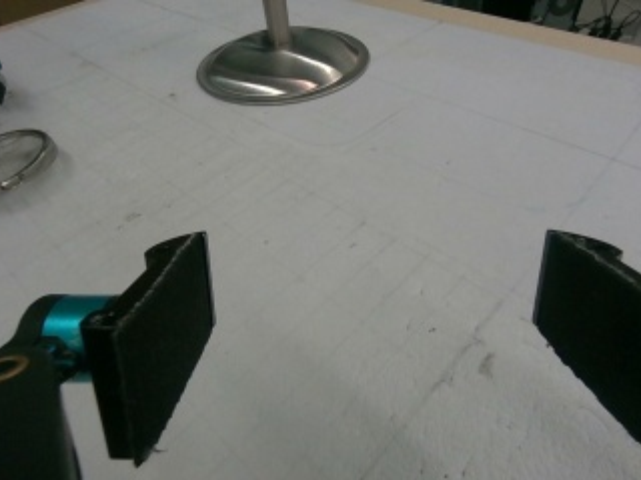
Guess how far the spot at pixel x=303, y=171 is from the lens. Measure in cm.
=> 26.4 cm
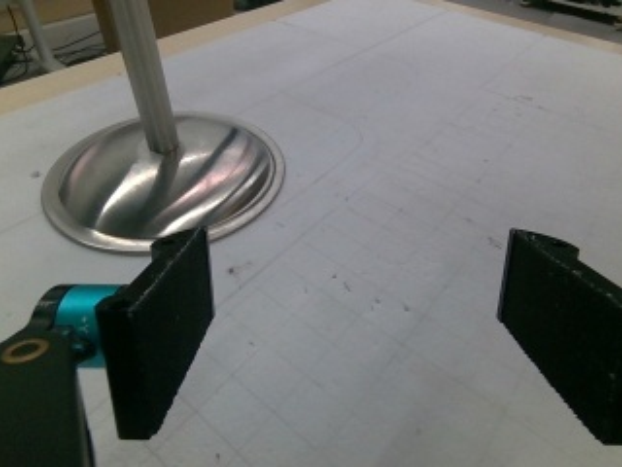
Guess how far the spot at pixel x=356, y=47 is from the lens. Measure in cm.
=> 44.6 cm
